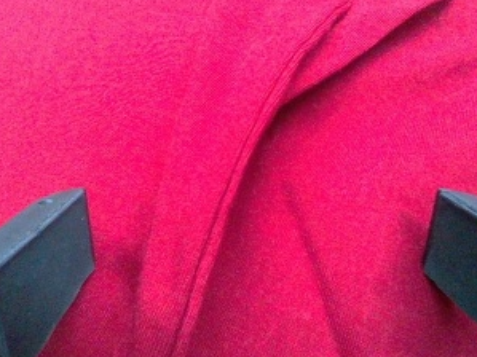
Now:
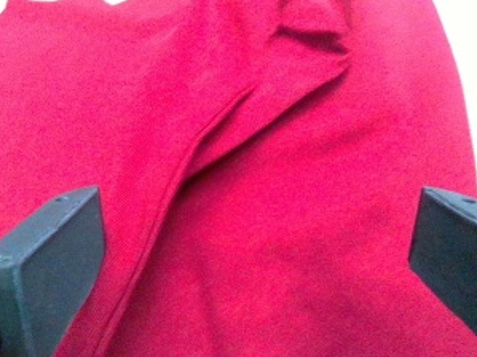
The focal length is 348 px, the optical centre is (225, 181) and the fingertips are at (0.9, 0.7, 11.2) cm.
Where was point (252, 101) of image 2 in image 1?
[347, 22]
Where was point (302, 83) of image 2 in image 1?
[402, 3]
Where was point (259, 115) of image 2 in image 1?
[355, 39]
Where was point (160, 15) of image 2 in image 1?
out of view
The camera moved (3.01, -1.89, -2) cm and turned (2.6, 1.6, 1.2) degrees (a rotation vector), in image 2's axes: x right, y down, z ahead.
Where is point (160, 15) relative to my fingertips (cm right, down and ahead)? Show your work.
Same point in image 1: out of view, so can't triangulate
Estimated depth ≈ 18.3 cm
Right of the camera = (x − centre x) × depth / focal length = (160 − 225) × 18.3 / 348 = -3.4 cm
Down from the camera = (y − centre y) × depth / focal length = (15 − 181) × 18.3 / 348 = -8.7 cm
From the fingertips = (right, down, depth) − fingertips = (-3.4, -8.7, 18.3) − (0.9, 0.7, 11.2) = (-4.3, -9.4, 7.1) cm
Is that point where the fingertips would close? no
